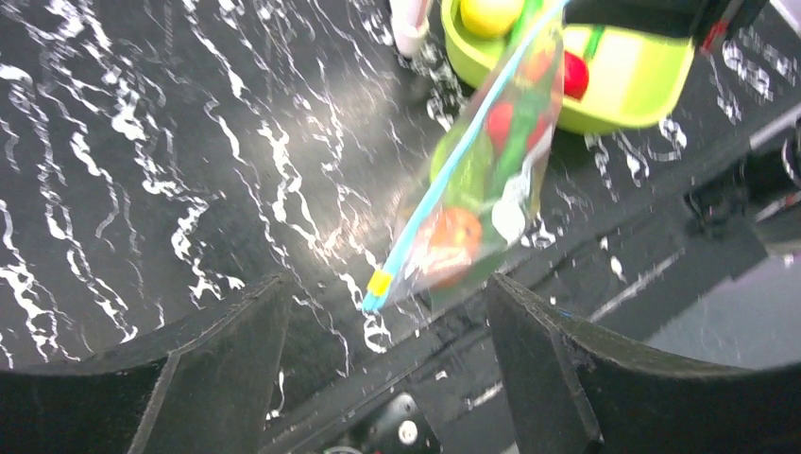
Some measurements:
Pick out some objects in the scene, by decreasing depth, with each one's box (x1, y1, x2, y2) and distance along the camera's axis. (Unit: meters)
1. green plastic bowl: [441, 0, 695, 133]; 0.512 m
2. red toy fruit: [564, 51, 589, 100]; 0.447 m

